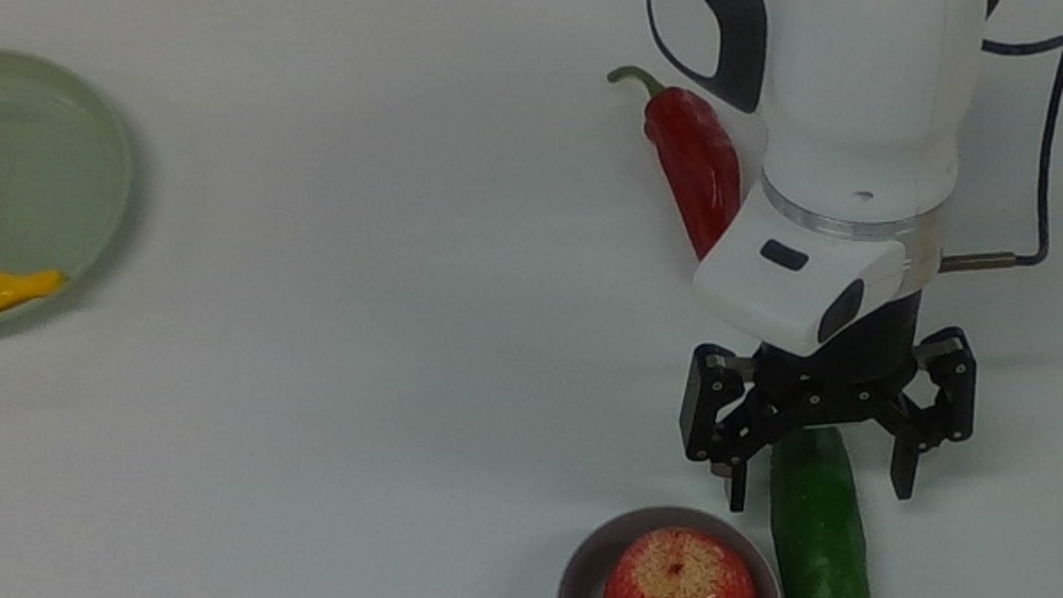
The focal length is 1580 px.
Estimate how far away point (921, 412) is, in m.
0.841
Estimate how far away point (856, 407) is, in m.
0.811
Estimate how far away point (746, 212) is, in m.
0.710
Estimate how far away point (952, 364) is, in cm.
79.6
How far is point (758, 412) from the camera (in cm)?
81.8
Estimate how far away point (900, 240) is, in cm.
69.3
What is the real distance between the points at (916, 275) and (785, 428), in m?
0.124
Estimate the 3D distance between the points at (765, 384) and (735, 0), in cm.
20.1
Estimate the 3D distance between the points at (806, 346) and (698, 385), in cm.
13.5
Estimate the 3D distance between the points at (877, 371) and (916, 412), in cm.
9.1
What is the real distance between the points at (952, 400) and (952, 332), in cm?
3.5
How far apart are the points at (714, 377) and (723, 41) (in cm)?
17.4
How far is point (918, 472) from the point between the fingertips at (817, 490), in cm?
5.6
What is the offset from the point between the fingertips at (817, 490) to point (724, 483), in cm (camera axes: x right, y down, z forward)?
-5.2, -0.5, -2.4
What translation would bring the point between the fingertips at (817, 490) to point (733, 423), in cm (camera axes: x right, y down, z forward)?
-4.8, -3.7, -3.4
